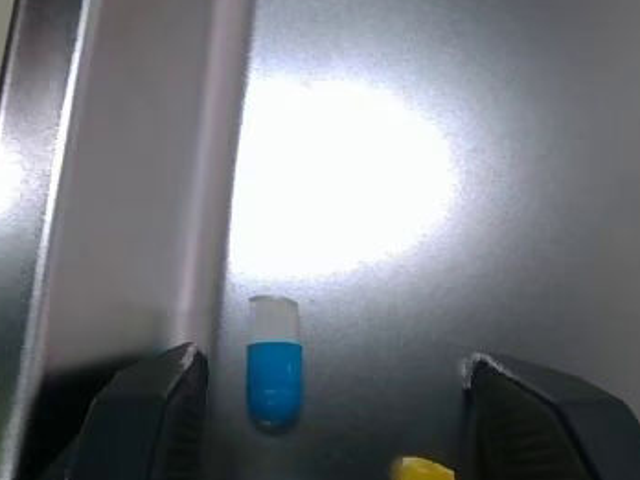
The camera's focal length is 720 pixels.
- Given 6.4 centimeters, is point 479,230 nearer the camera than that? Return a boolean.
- False
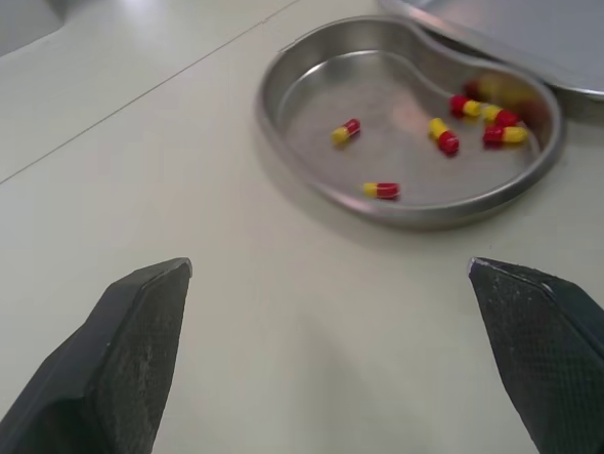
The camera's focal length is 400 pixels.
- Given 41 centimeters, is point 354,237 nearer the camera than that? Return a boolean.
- True
